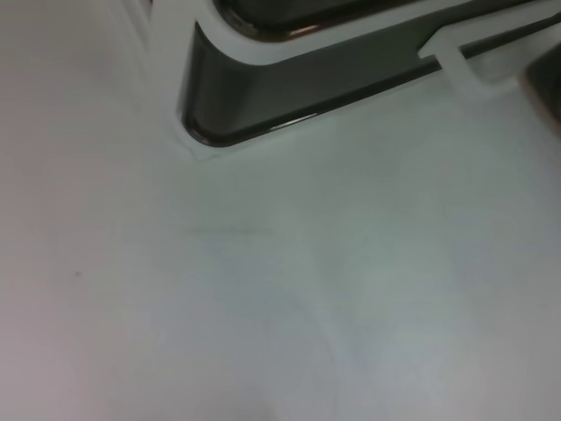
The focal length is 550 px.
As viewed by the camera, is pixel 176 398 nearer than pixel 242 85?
No

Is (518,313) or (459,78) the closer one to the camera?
(459,78)

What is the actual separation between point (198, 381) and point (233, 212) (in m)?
0.081

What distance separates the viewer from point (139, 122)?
0.265 metres

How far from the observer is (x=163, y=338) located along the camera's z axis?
10.08 inches

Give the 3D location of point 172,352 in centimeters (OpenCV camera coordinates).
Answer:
(-5.0, 6.6, 25.6)

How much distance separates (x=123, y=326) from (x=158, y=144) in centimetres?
8.7

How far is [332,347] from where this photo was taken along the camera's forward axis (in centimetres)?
26.9

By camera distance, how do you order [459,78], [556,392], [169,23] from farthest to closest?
[556,392] > [459,78] > [169,23]

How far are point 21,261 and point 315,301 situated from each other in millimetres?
137

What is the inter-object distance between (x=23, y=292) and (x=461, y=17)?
0.223 meters

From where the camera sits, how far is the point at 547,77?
0.075 meters

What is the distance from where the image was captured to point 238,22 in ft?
0.544

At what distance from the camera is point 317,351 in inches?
10.53

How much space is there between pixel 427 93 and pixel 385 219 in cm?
7.1

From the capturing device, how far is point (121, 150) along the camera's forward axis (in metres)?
0.262

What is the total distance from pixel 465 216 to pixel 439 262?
2.8 centimetres

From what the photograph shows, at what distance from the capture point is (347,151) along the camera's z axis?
280 millimetres

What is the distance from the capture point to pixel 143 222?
260 millimetres

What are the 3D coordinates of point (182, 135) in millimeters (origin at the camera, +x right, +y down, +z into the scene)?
(-46, -35, 258)

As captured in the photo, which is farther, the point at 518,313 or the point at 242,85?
the point at 518,313

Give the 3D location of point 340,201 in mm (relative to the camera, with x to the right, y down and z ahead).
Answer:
(30, -4, 277)

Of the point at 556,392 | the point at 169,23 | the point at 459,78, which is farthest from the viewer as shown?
the point at 556,392
